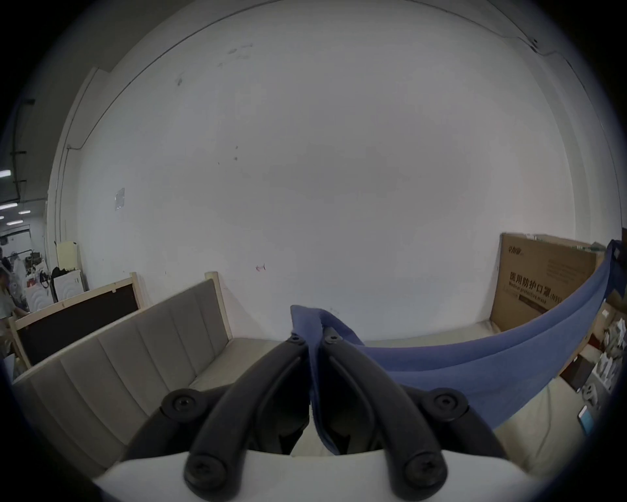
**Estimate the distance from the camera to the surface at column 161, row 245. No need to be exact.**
92 centimeters

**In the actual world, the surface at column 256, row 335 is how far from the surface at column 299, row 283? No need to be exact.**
41 centimeters

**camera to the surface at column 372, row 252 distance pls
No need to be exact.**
77 centimeters

